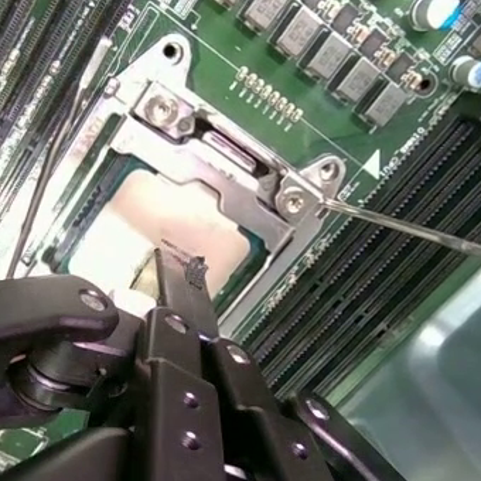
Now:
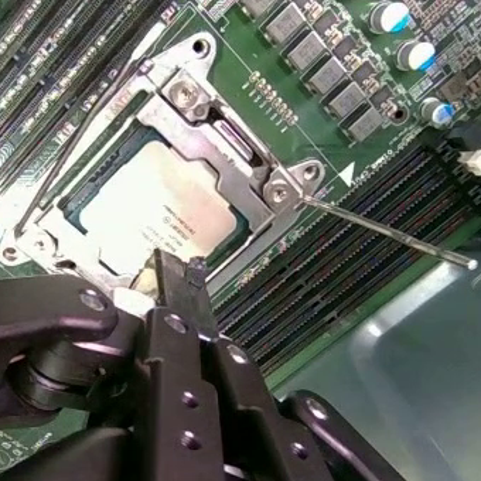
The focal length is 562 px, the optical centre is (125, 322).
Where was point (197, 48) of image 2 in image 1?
[168, 54]
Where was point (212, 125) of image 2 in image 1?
[201, 139]
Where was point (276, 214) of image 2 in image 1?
[295, 226]
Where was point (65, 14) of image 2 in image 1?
[9, 45]
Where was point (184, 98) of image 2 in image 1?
[163, 114]
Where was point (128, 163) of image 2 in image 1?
[111, 199]
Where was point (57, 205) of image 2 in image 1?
[42, 259]
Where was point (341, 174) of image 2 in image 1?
[366, 166]
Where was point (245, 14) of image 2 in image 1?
[218, 3]
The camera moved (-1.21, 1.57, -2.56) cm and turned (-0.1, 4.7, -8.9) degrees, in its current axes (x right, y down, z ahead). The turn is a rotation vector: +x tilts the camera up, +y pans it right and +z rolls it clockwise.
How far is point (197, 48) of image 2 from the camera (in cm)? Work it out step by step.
Same point in image 1: (168, 54)
Lens distortion: small
Corrected for the turn = (168, 54) rotated by (0.1, -4.7, 8.9) degrees = (163, 61)
Shift in x = 163 - 197 = -34 px
Pixels from centre = 163 - 125 = 38 px
Depth = (focal length * move right - pixels from centre * move ahead) / shift = (562 * (-1.21) - 38 * (-2.56)) / (-34) = (-680.02 - (-97.28)) / (-34) = -582.74 / (-34) = 17.1 cm
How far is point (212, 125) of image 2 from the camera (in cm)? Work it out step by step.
Same point in image 1: (201, 139)
Lens distortion: small
Corrected for the turn = (201, 139) rotated by (0.1, -4.7, 8.9) degrees = (182, 150)
Shift in x = 182 - 212 = -30 px
Pixels from centre = 182 - 125 = 57 px
Depth = (focal length * move right - pixels from centre * move ahead) / shift = (562 * (-1.21) - 57 * (-2.56)) / (-30) = (-680.02 - (-145.92)) / (-30) = -534.1 / (-30) = 17.8 cm
